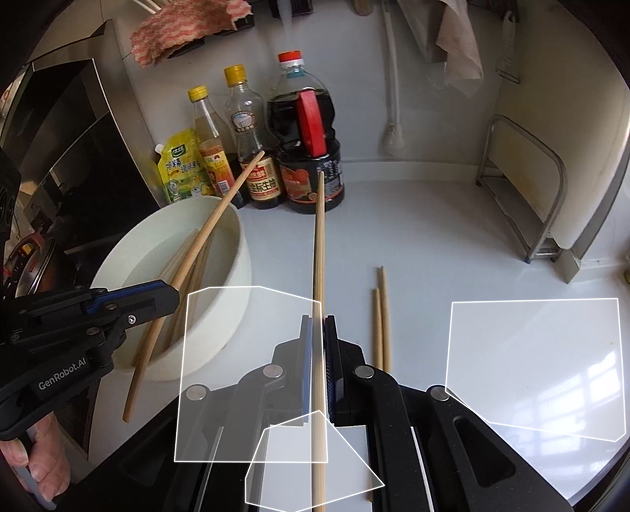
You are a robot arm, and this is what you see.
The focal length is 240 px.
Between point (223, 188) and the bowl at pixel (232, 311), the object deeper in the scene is point (223, 188).
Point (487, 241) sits three hundred five millimetres from the camera.
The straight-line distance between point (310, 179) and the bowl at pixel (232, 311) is two hundred sixteen millimetres.
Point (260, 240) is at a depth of three hundred seventy-four millimetres.
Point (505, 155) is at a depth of two hundred eighty-three millimetres.
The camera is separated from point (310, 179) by three hundred forty millimetres.
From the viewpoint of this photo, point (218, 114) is three hundred thirty-five millimetres away.
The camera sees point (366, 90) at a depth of three hundred fourteen millimetres.
